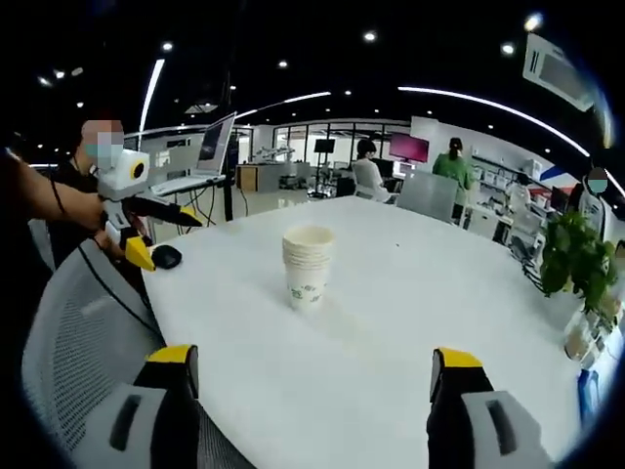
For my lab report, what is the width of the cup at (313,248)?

That'd be about 0.061 m.

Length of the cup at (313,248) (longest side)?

0.128 m, roughly.

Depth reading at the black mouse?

I'd say 0.395 m.

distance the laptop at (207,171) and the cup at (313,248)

roughly 0.707 m

